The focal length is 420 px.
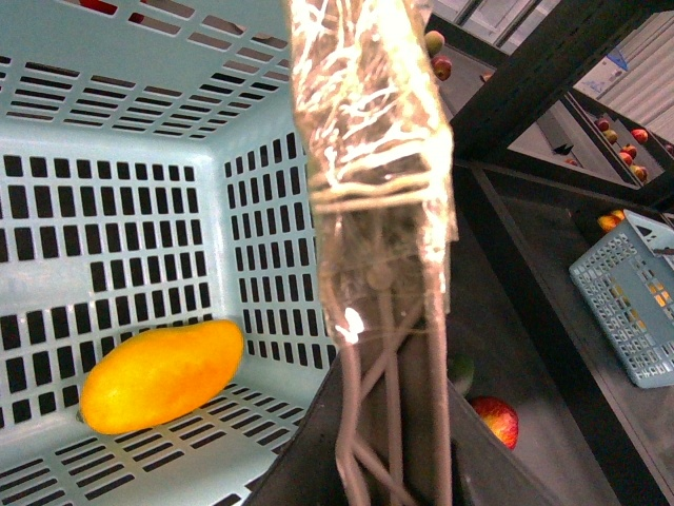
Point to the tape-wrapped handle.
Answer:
(368, 137)

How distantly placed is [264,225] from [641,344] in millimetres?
1023

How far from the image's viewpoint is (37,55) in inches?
7.69

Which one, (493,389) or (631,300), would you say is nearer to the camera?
(493,389)

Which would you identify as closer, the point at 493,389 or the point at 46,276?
the point at 46,276

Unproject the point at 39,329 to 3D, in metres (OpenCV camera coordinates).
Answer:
(-0.191, 0.046, 0.267)

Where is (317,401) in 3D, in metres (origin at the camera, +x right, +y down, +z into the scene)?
(-0.003, 0.026, 0.075)

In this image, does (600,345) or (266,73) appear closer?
(266,73)

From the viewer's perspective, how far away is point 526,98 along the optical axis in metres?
0.945

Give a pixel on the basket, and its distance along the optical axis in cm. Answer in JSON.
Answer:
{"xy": [105, 211], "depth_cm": 29.6}

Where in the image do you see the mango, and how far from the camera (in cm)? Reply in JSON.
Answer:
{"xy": [160, 376], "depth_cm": 25.9}

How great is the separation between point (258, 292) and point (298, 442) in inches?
10.54

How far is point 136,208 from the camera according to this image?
0.309 meters

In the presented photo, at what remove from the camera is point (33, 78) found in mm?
211

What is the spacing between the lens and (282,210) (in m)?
0.307

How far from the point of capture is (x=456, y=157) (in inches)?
41.36

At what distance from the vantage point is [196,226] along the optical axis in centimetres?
33.7

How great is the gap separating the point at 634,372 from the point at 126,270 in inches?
43.67

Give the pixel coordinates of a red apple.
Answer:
[495, 420]

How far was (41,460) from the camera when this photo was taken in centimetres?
24.6

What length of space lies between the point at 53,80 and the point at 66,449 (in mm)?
213
